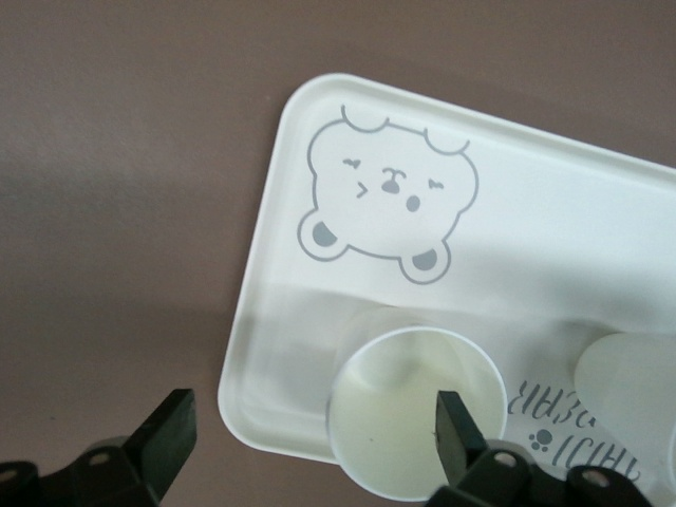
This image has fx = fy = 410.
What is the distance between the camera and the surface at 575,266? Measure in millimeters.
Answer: around 255 millimeters
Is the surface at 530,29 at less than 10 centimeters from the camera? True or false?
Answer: false
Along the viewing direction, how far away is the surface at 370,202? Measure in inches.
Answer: around 9.5 inches
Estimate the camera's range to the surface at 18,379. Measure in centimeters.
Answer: around 23.9 centimeters
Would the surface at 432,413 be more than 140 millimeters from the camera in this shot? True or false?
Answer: true
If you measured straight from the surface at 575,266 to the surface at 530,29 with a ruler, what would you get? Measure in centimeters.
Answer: around 14.6 centimeters
